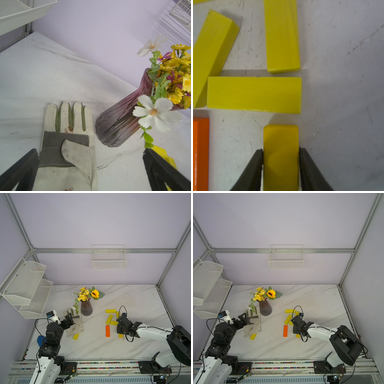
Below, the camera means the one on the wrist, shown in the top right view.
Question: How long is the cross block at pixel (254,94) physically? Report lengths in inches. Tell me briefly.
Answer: The estimate for the length of the cross block at pixel (254,94) is 3.5 inches.

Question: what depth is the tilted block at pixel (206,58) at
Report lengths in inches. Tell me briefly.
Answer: Along the camera's viewing axis, the tilted block at pixel (206,58) is 4.2 inches out.

